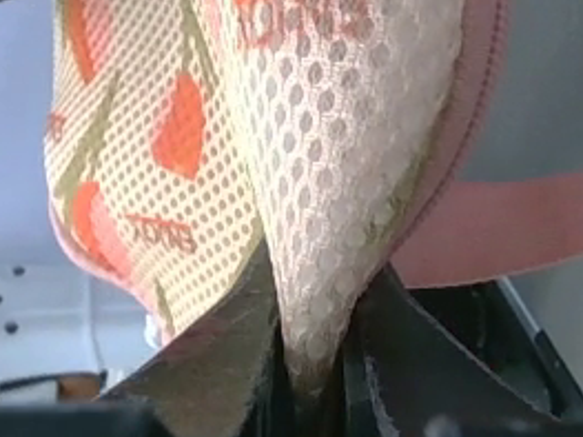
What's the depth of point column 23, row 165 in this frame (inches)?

31.8 in

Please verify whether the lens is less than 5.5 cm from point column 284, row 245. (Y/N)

N

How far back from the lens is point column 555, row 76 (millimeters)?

529 mm

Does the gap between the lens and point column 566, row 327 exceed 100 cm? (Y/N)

N

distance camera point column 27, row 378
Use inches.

20.5 in

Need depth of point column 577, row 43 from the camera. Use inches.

20.0 in

